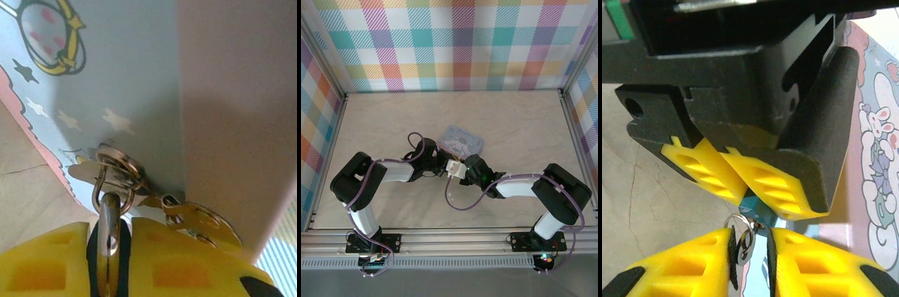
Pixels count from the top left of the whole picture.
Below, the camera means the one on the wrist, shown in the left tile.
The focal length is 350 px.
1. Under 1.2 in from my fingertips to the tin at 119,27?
No
